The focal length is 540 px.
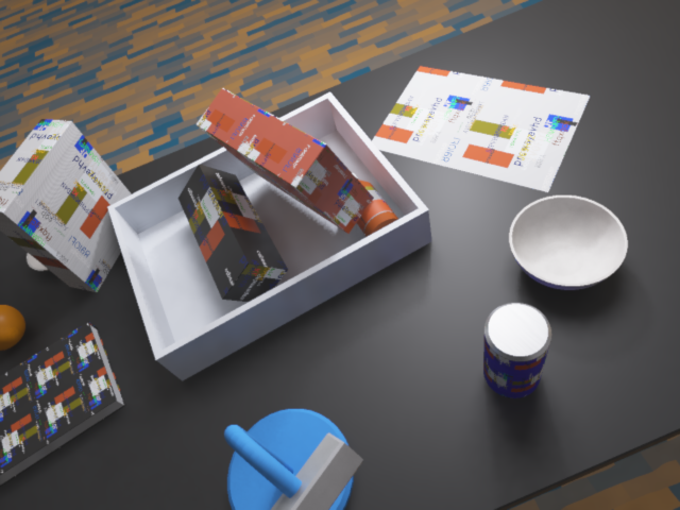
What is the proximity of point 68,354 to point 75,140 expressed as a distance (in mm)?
306

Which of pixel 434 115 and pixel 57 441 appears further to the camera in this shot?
pixel 434 115

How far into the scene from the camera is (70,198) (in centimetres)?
78.2

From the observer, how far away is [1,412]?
74.5 cm

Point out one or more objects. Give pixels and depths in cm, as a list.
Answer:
- bowl [567,241]: 73.1 cm
- can [515,349]: 54.4 cm
- box [231,235]: 73.7 cm

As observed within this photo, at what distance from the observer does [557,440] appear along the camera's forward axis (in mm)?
603

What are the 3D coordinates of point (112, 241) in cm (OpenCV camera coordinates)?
(-36.7, -2.1, 87.2)

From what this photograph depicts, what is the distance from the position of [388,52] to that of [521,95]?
5.079 ft

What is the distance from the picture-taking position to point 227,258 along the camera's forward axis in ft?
2.410

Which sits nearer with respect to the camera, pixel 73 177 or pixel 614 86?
pixel 73 177

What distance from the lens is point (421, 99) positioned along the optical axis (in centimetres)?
94.5

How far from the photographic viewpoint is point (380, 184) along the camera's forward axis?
0.851 m

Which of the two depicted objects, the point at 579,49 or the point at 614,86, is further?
the point at 579,49

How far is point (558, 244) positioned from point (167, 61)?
2406mm

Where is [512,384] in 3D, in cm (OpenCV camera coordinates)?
(19.0, 14.2, 59.6)

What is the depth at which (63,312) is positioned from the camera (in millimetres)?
849

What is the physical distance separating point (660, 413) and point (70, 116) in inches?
105.17

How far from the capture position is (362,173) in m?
0.875
